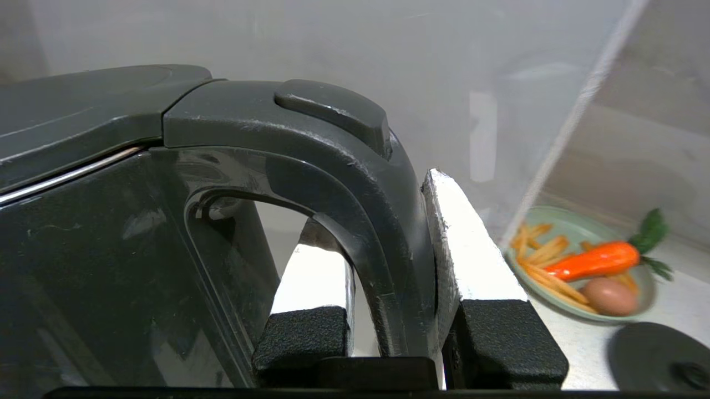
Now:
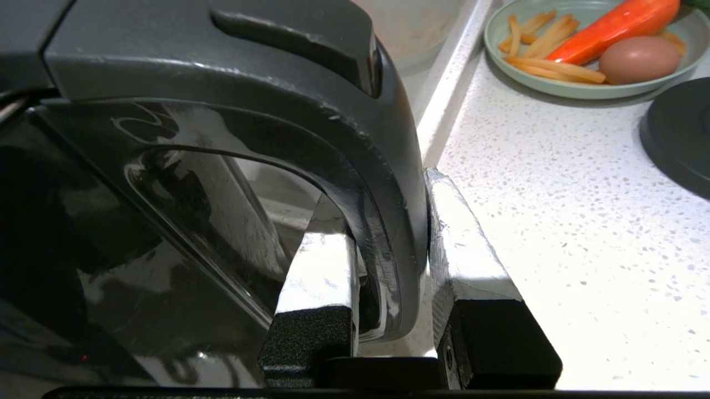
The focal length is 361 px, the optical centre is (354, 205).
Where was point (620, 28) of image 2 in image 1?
[599, 266]
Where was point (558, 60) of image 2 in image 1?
[553, 273]
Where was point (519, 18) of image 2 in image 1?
[527, 222]
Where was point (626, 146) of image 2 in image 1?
[597, 362]
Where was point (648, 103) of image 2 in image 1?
[614, 328]
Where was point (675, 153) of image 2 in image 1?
[632, 382]
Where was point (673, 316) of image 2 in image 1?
out of view
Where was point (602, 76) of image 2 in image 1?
[585, 300]
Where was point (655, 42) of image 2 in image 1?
[622, 288]
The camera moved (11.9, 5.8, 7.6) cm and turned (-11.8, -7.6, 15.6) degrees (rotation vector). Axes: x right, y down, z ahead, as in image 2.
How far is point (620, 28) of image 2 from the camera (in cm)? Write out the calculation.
Same point in image 1: (599, 266)
Lens distortion: small
Without the rotation = (599, 266) rotated by (11.8, 7.6, -15.6) degrees = (676, 112)
Parallax in y = 112 - 28 = 84 px
Pixels from centre = 112 - 205 = -93 px
Depth = (focal length * move down - pixels from centre * move ahead) / parallax = (361 * 5.8 - (-93) * 7.6) / 84 = (2093.8 - (-706.8)) / 84 = 2800.6 / 84 = 33.3 cm
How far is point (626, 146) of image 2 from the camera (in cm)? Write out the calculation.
Same point in image 1: (597, 362)
Lens distortion: small
Without the rotation = (597, 362) rotated by (11.8, 7.6, -15.6) degrees = (685, 213)
Parallax in y = 213 - 146 = 67 px
Pixels from centre = 213 - 205 = 8 px
Depth = (focal length * move down - pixels from centre * move ahead) / parallax = (361 * 5.8 - 8 * 7.6) / 67 = (2093.8 - 60.8) / 67 = 2033 / 67 = 30.3 cm
